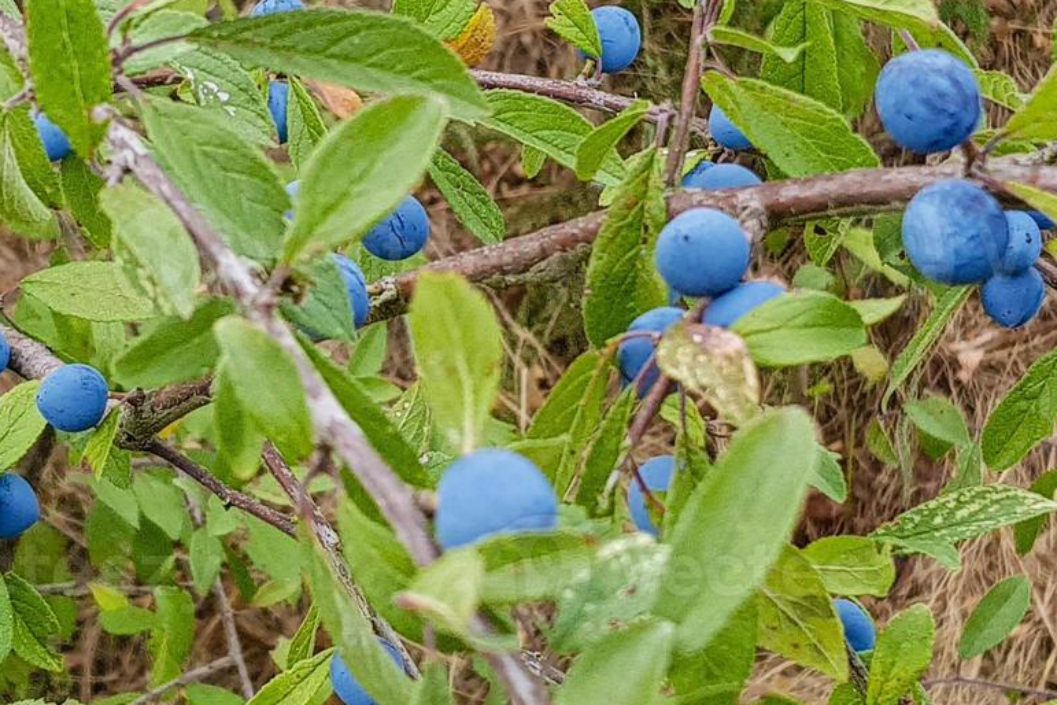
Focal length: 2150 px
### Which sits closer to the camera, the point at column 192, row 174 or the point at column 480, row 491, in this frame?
The point at column 480, row 491.

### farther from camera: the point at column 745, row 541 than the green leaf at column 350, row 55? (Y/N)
N.

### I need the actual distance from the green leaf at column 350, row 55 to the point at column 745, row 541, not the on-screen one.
About 80 millimetres.

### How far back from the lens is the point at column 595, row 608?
About 210 millimetres.

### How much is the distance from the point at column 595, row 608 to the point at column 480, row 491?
About 16 millimetres.

